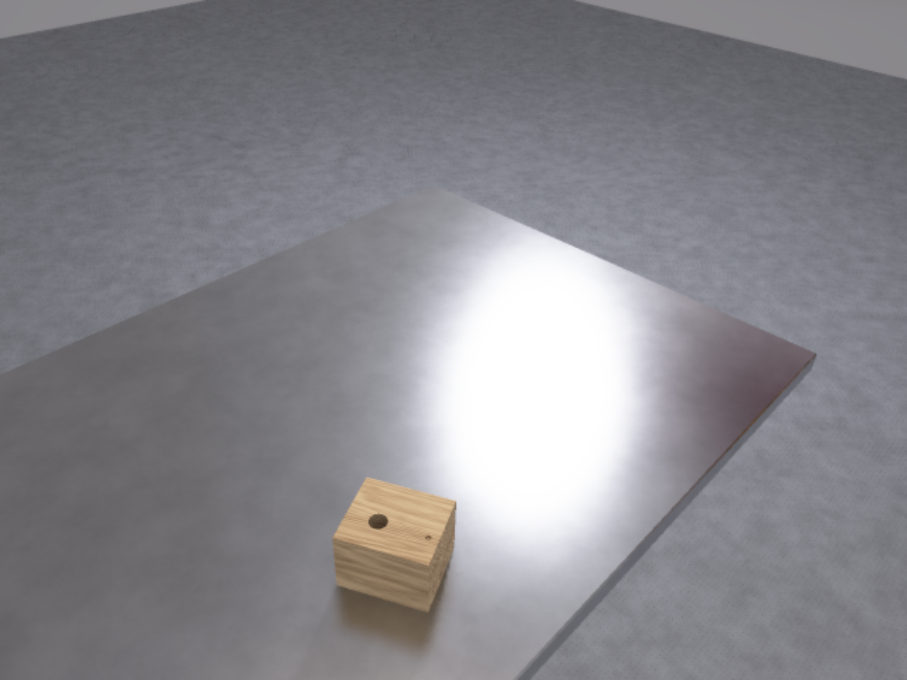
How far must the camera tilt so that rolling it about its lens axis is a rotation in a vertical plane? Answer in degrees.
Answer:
roughly 37°
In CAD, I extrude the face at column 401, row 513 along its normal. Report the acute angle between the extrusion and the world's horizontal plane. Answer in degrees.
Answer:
roughly 90°
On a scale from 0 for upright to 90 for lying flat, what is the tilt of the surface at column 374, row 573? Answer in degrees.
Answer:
roughly 0°
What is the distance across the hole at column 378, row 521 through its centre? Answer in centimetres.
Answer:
roughly 1.8 cm
